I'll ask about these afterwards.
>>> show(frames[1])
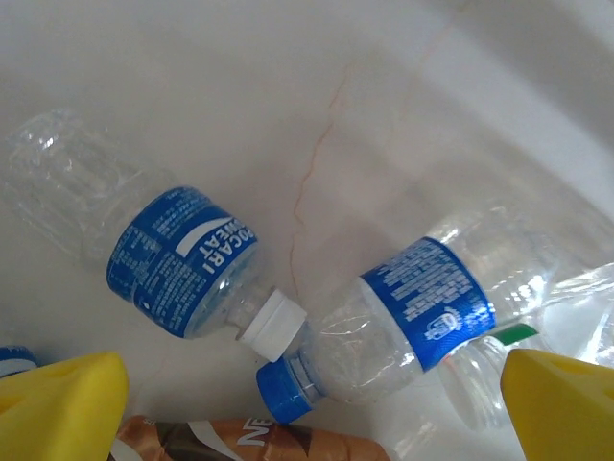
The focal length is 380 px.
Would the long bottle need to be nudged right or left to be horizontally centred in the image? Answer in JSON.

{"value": "right"}

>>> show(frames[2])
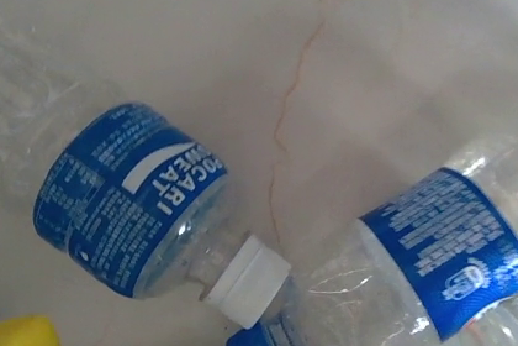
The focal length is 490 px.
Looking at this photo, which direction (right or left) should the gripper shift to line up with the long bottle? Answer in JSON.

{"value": "left"}

